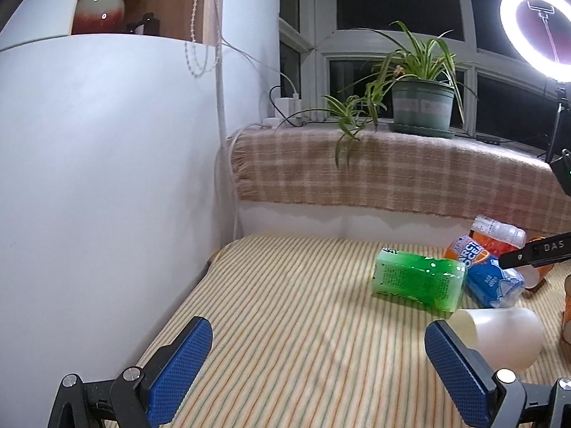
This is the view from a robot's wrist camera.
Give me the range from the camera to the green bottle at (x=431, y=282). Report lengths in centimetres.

From the lens, the green bottle at (x=431, y=282) is about 28.3 centimetres away.

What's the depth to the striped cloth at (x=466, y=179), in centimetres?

The striped cloth at (x=466, y=179) sits 37.8 centimetres from the camera.

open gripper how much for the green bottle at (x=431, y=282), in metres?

The green bottle at (x=431, y=282) measures 0.056 metres across.

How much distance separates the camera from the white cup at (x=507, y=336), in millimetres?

In camera coordinates, the white cup at (x=507, y=336) has a depth of 173 millimetres.

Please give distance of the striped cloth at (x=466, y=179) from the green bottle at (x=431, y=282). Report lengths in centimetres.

The estimated distance from the green bottle at (x=431, y=282) to the striped cloth at (x=466, y=179) is 22.2 centimetres.

